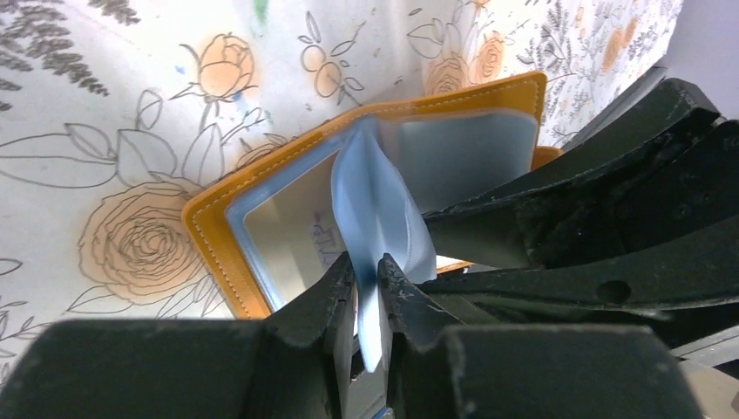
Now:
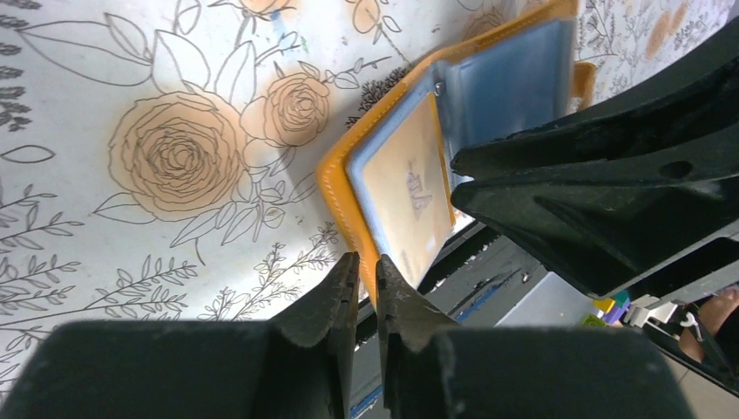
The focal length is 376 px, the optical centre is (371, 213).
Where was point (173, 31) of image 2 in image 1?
[136, 128]
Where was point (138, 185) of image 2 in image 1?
[111, 276]
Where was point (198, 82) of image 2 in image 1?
[165, 170]
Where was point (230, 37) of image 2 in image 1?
[194, 123]
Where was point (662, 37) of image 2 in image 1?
[617, 50]
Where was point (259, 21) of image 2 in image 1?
[222, 104]
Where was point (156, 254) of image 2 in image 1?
hidden
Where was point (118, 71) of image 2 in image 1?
[83, 174]
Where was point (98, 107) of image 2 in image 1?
[65, 211]
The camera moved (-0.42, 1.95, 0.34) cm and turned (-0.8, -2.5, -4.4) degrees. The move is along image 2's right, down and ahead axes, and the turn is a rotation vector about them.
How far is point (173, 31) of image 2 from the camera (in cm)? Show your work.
Match in image 1: (136, 128)
Lens distortion: small
Corrected for the turn = (136, 128) rotated by (0.8, 2.5, 4.4) degrees = (165, 108)
Shift in y = 108 - 31 = 77 px
Pixels from centre = 108 - 213 = -105 px
Depth = (focal length * move down - pixels from centre * move ahead) / shift = (376 * 1.95 - (-105) * 0.34) / 77 = (733.2 - (-35.7)) / 77 = 768.9 / 77 = 10.0 cm
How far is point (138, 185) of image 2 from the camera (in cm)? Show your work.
Match in image 1: (111, 276)
Lens distortion: small
Corrected for the turn = (111, 276) rotated by (0.8, 2.5, 4.4) degrees = (131, 250)
Shift in y = 250 - 185 = 65 px
Pixels from centre = 250 - 213 = 37 px
Depth = (focal length * move down - pixels from centre * move ahead) / shift = (376 * 1.95 - 37 * 0.34) / 65 = (733.2 - 12.58) / 65 = 720.62 / 65 = 11.1 cm
